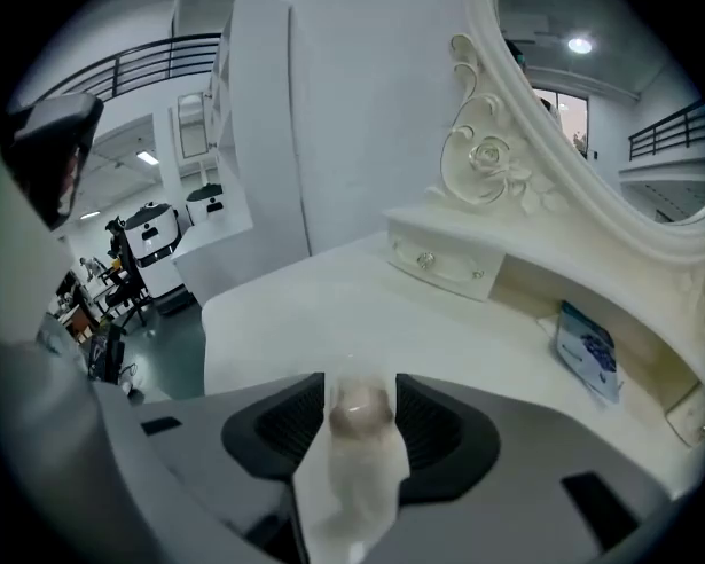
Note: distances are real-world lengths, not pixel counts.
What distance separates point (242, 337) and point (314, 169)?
659mm

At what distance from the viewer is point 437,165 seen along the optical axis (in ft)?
0.960

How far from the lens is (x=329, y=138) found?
1.552 feet

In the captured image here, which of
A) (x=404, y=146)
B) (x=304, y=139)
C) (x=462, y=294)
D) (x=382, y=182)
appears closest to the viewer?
(x=462, y=294)

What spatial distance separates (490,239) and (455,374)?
0.486 feet

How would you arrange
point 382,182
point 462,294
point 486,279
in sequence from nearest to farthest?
point 486,279 < point 462,294 < point 382,182

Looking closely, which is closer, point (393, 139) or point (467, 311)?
point (467, 311)

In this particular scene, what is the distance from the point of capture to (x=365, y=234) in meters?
0.543

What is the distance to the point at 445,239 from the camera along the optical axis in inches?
7.71

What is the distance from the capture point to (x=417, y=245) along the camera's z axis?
230 mm

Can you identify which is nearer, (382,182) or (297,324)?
(297,324)

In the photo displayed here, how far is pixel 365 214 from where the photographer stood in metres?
0.509

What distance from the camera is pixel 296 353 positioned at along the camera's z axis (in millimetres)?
157

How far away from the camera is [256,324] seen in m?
0.191

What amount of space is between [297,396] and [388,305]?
15.6cm

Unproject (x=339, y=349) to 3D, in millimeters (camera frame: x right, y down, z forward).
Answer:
(-12, 65, 160)

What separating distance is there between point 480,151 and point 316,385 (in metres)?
0.352

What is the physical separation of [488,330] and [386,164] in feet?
1.357

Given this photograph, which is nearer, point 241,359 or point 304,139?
point 241,359

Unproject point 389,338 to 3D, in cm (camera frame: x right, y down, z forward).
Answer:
(3.7, 5.7, 16.7)

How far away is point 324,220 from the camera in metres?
0.691

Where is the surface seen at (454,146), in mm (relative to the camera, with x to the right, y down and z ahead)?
(169, -228, 222)

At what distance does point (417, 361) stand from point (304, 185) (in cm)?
79.8
